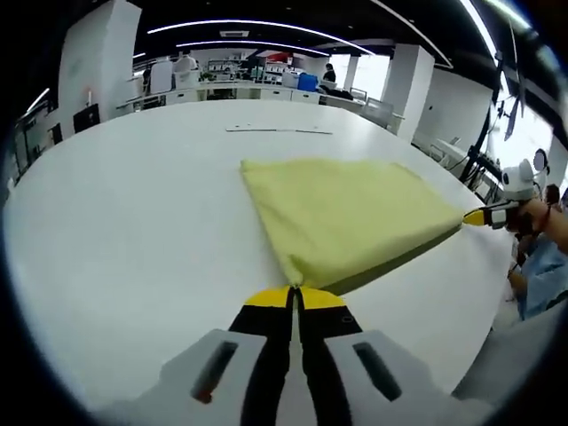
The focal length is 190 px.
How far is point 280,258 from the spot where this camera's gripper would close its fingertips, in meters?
0.026

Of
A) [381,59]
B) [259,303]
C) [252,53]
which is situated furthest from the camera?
[252,53]

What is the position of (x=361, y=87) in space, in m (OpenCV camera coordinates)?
(2.278, -3.979, 4.916)

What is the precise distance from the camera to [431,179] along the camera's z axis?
389 mm

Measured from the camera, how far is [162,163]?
0.255 m

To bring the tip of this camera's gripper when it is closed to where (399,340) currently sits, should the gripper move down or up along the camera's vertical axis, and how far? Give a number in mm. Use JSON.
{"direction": "down", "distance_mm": 55}

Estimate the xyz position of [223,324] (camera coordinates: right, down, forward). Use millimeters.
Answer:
(-48, 80, 105)

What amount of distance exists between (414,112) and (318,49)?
15.107 ft

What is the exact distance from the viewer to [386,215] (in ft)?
0.719

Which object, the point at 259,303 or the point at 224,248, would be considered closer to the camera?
the point at 259,303

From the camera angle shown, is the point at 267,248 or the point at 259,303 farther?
the point at 267,248

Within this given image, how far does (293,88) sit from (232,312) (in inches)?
115.63

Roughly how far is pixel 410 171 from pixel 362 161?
133mm

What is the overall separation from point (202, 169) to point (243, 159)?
70mm

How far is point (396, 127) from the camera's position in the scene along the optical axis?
3.225m

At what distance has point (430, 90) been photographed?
3181 mm

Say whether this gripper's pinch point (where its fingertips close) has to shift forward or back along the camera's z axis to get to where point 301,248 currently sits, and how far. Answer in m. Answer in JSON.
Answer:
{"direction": "forward", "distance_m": 0.027}

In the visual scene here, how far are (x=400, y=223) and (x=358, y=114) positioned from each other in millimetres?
2974

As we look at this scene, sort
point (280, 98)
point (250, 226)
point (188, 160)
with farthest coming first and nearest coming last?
point (280, 98) > point (188, 160) > point (250, 226)

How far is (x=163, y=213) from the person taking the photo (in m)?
0.174

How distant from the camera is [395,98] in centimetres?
335.3

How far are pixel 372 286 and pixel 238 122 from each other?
0.499 metres

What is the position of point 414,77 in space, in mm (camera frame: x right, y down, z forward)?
(2667, -2868, 2681)

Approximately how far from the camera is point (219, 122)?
452 mm

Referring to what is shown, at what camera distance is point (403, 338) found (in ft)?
0.343

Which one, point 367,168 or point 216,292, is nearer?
point 216,292

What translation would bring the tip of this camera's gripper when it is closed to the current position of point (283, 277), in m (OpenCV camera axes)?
(-0.004, 0.005, 0.020)
